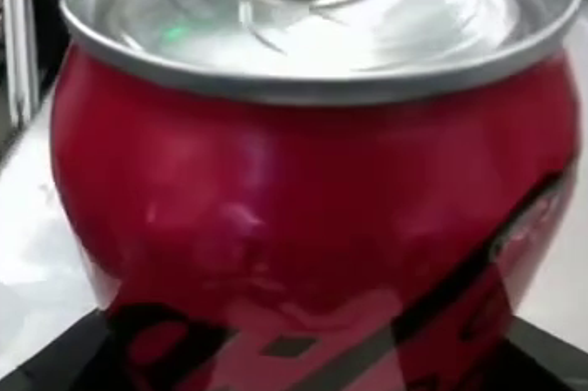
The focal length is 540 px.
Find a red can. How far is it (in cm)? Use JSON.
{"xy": [318, 119], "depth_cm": 5.6}
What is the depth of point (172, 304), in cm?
6.6
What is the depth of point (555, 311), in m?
0.253
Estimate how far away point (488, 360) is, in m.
0.079
